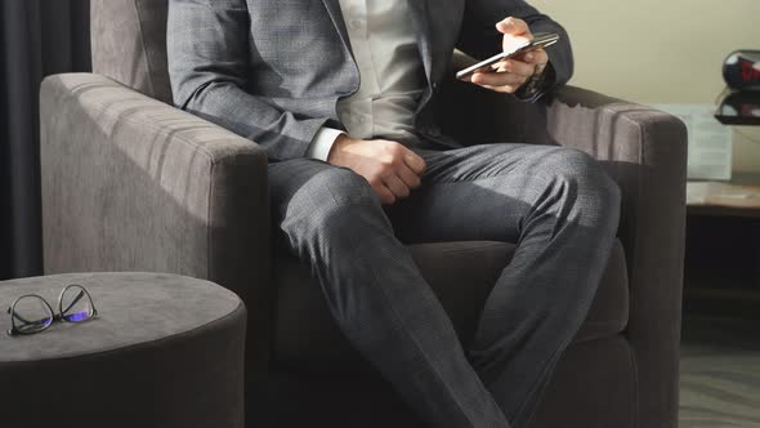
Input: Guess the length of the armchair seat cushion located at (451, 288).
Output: approximately 0.53m
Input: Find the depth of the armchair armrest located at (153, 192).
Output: approximately 2.46m
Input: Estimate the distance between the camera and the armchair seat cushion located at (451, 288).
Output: approximately 2.46m
